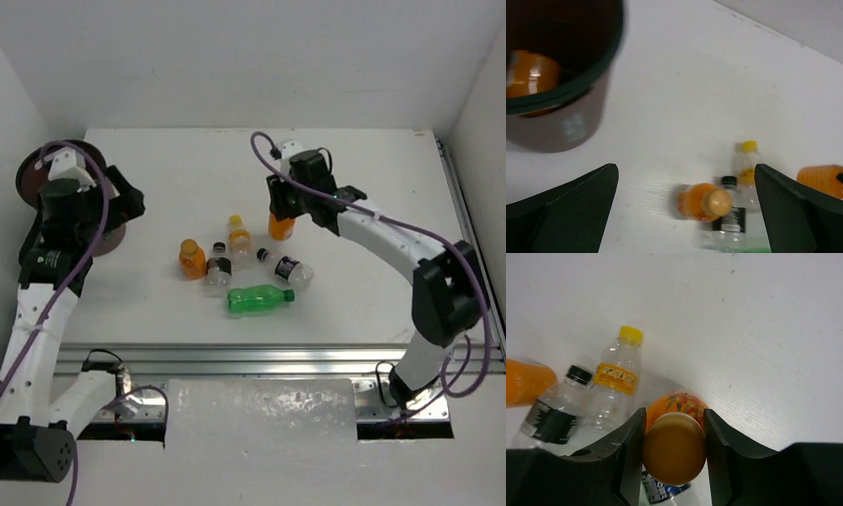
Question: Check the distance from my fingertips to the bin at (565, 125). Report lengths in cm.
Answer: About 16.5 centimetres.

